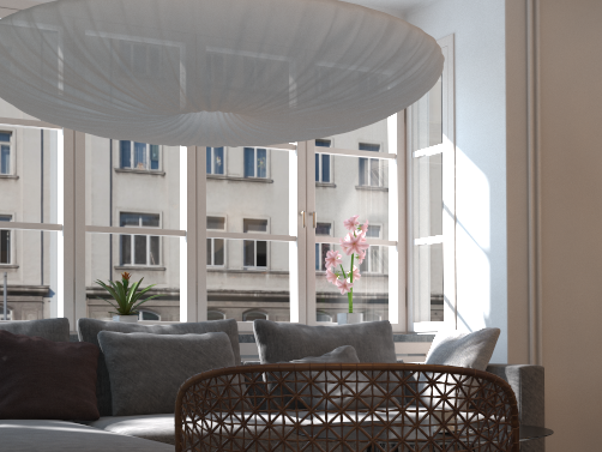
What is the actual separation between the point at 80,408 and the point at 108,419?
0.13 metres

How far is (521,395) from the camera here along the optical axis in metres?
4.92

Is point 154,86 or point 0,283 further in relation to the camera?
point 0,283

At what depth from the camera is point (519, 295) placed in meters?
5.69

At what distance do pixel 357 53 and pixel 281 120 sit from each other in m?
0.48

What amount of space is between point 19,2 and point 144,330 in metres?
1.84

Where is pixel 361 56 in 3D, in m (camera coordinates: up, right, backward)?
(0.46, 0.16, -2.95)

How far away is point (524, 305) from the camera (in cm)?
570

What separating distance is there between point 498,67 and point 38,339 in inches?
112

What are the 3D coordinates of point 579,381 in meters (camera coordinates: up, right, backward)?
(-0.86, 1.54, -5.83)

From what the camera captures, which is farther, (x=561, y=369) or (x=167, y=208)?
(x=167, y=208)

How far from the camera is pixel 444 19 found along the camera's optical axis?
631 centimetres

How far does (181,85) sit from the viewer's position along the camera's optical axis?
296 centimetres

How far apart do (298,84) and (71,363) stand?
7.12 ft

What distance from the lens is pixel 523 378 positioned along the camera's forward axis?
16.2ft

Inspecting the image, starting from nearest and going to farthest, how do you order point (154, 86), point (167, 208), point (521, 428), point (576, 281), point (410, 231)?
1. point (154, 86)
2. point (521, 428)
3. point (576, 281)
4. point (410, 231)
5. point (167, 208)

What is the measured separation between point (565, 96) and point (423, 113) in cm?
2747

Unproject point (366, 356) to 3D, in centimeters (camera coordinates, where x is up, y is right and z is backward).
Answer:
(-68, 34, -549)

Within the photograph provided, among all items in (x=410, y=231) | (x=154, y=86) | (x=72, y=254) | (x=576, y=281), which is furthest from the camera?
(x=410, y=231)

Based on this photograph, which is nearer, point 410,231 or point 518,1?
point 518,1

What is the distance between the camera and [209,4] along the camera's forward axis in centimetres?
271

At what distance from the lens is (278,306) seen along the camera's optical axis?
180 feet

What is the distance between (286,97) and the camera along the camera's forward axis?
308 centimetres
